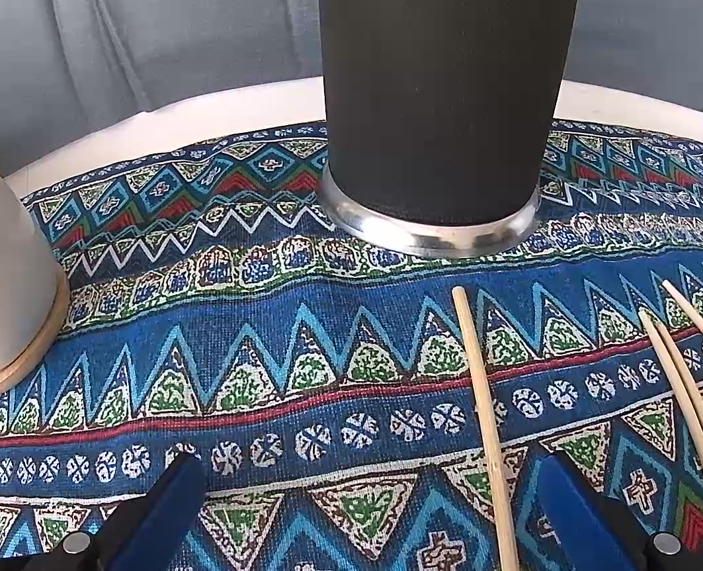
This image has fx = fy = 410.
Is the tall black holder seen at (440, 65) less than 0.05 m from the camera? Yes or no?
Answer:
No.
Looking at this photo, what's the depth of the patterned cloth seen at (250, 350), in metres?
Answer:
0.141
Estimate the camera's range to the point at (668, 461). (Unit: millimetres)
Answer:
99
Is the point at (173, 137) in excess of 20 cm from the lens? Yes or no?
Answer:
Yes.
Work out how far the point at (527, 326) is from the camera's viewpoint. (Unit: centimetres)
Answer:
14.3
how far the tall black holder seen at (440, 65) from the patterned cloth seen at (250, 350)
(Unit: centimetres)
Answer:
12.0
